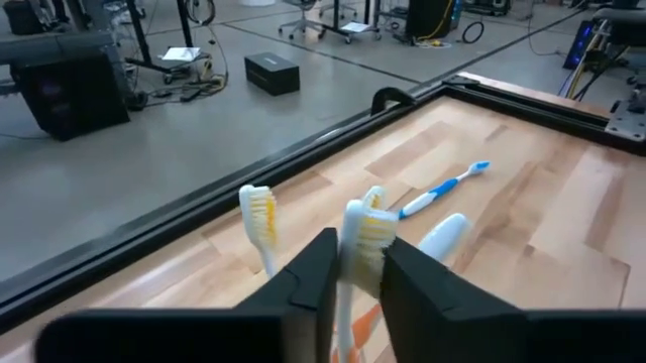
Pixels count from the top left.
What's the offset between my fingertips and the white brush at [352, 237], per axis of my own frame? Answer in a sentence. The move is 0.1 inches left, 0.2 inches up and 0.3 inches back.
